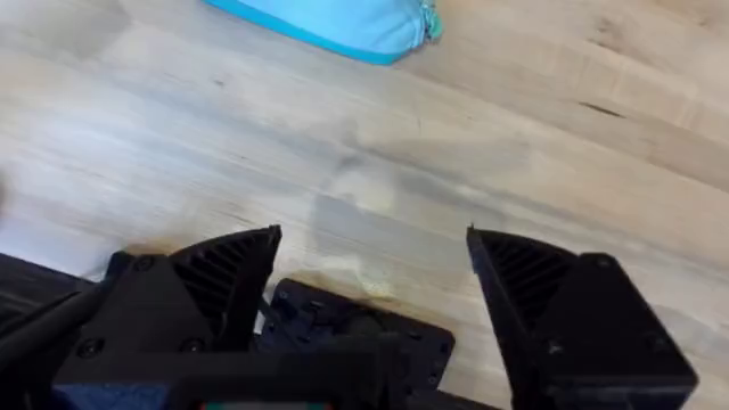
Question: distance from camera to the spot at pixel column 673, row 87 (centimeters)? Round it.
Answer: 43cm

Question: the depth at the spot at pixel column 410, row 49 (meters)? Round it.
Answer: 0.41m

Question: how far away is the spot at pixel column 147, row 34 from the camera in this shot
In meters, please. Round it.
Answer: 0.40m

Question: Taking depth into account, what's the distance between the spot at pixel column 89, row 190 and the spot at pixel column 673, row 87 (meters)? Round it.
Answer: 0.60m

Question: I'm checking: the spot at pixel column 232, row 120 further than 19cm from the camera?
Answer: Yes

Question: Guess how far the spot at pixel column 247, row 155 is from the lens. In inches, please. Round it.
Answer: 16in

